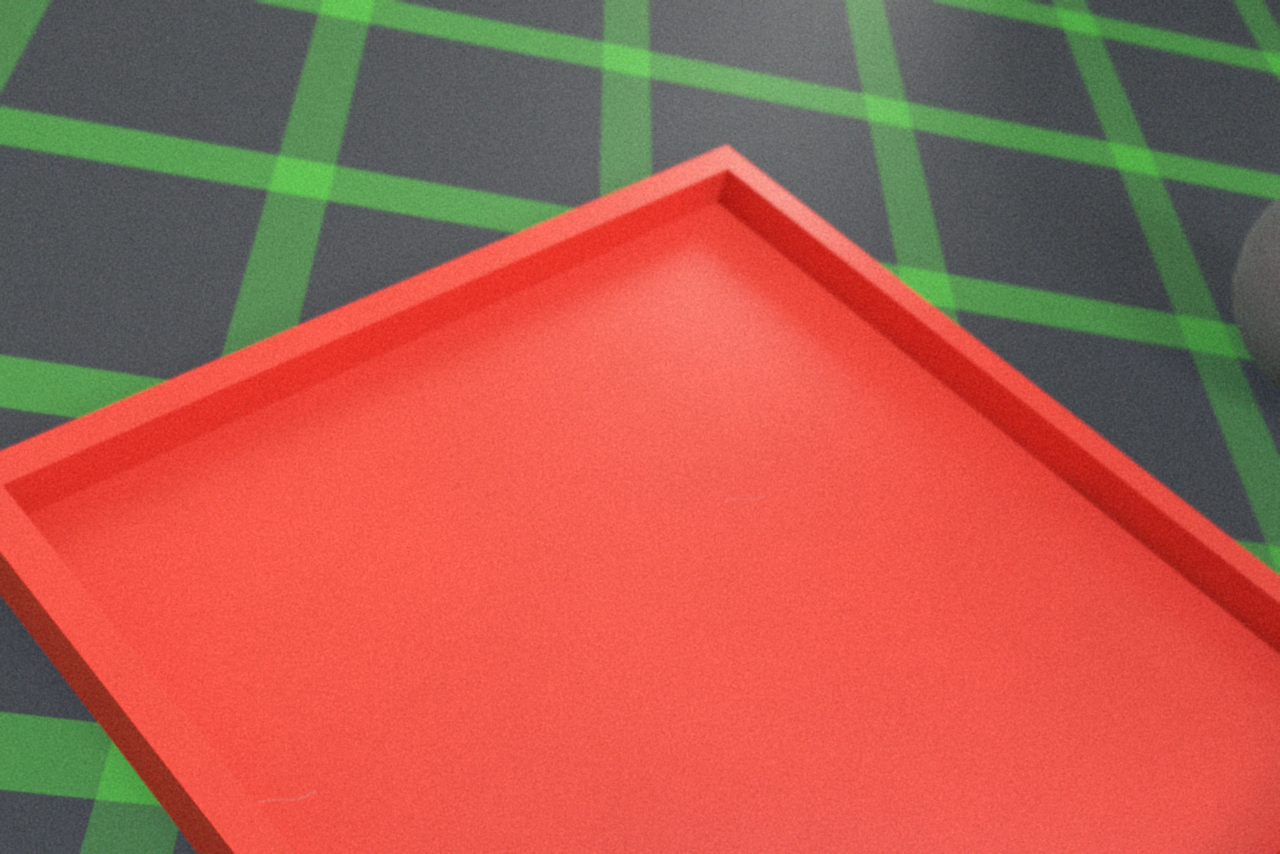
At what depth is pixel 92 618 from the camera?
155mm

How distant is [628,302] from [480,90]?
60mm

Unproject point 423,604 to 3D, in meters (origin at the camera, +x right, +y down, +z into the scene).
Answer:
(-0.026, 0.022, 0.174)

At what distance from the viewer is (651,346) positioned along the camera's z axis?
21.5 centimetres

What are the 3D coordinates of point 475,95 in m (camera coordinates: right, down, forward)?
(-0.029, -0.059, 0.255)

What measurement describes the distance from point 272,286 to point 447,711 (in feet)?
0.253

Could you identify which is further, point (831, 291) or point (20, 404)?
point (831, 291)

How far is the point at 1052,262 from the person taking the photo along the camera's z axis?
0.852 feet

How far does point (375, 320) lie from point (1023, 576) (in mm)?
97

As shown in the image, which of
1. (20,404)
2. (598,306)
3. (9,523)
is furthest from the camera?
(598,306)

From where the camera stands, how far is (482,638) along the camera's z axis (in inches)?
6.81

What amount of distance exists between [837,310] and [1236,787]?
92 mm

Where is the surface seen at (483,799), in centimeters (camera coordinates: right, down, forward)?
(-1.7, 4.1, 15.8)

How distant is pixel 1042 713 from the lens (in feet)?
0.605

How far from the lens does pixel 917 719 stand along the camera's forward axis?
0.179 metres

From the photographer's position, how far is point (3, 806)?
0.489 ft

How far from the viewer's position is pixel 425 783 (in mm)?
158

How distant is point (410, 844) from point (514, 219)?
0.113m

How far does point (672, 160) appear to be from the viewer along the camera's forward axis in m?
0.255

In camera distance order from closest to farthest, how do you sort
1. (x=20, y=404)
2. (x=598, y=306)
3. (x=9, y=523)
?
(x=9, y=523) → (x=20, y=404) → (x=598, y=306)

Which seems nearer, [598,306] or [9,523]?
[9,523]

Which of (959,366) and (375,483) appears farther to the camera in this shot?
(959,366)

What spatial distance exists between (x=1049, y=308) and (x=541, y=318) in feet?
0.307
